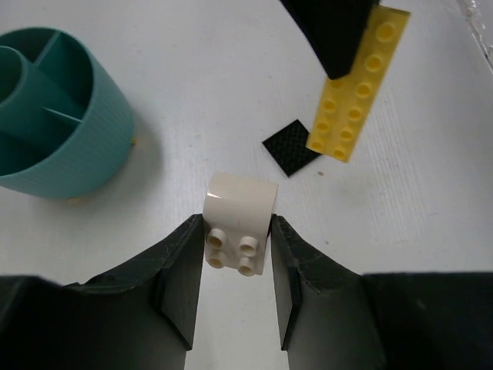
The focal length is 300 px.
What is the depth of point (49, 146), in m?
0.282
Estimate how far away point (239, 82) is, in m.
0.351
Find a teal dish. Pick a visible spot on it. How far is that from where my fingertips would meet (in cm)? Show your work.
Where the fingertips would meet: at (236, 222), depth ≈ 14.9 cm
Teal dish: at (67, 117), depth ≈ 24.5 cm
Forward = object depth − fingertip depth = 24.5 − 14.9 = 9.6 cm
Right of the fingertips ≈ -14.3 cm
Down from the fingertips ≈ -7.5 cm
Total distance = √(forward² + right² + down²) = √(9.6² + (-14.3)² + (-7.5)²) = 18.8 cm
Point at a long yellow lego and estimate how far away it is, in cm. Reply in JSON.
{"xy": [348, 96], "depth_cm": 17.9}
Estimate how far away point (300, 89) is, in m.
0.341
